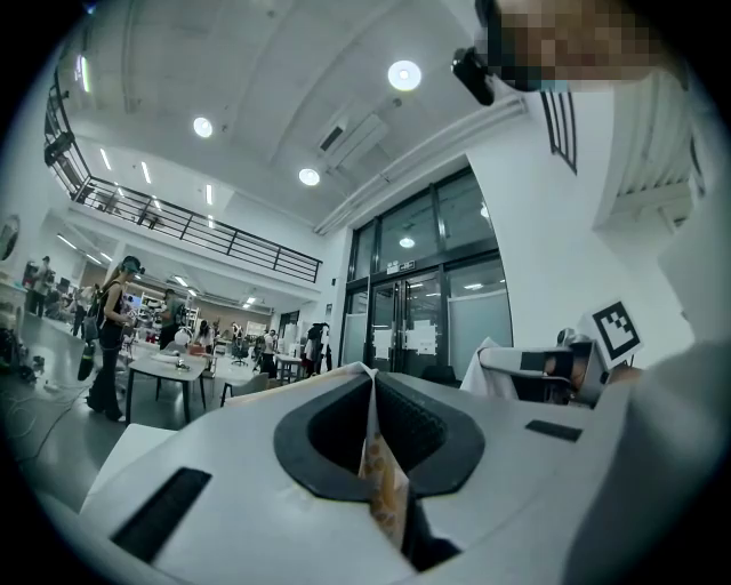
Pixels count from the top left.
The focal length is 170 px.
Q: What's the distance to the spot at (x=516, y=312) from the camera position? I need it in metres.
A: 1.548
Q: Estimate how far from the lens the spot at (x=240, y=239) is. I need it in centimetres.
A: 377.7
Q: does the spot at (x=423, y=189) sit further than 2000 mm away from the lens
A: Yes
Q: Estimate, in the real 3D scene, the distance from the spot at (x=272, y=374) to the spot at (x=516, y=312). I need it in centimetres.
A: 427.2
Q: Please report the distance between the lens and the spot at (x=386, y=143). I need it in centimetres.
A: 339.4
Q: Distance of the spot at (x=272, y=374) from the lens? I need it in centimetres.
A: 316.9
